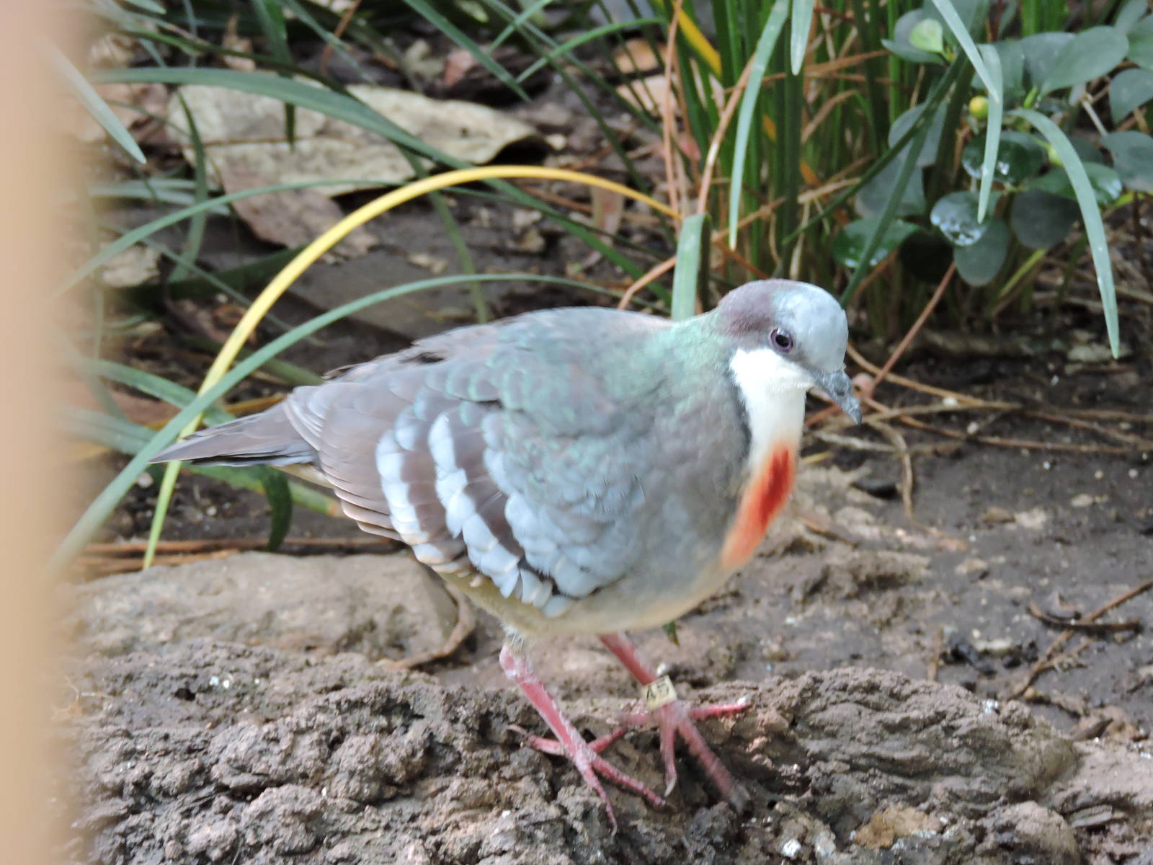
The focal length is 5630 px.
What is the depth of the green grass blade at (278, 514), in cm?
195.0
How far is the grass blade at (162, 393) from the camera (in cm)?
217.0
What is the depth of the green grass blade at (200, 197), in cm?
220.0
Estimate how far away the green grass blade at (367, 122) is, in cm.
218.0
